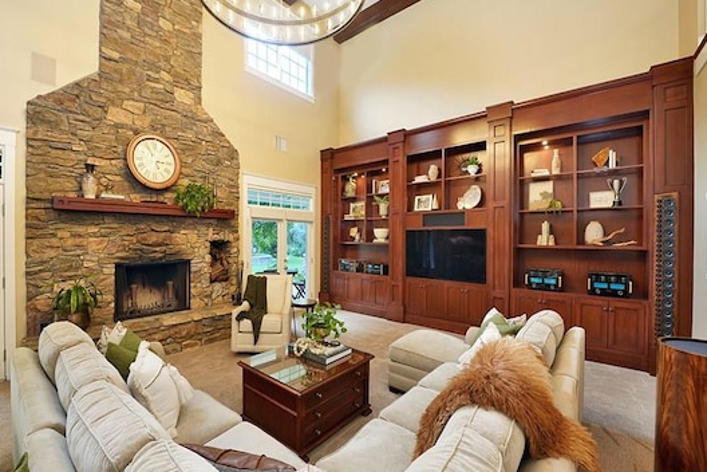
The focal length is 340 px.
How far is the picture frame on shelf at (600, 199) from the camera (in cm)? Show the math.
Endpoints: (588, 199), (614, 199)
Actual size ≈ 32.1 cm
Apparent size = 614 − 588 = 26 px
Depth = focal length × actual size / apparent size = 340 × 32.1 / 26 = 419.8 cm
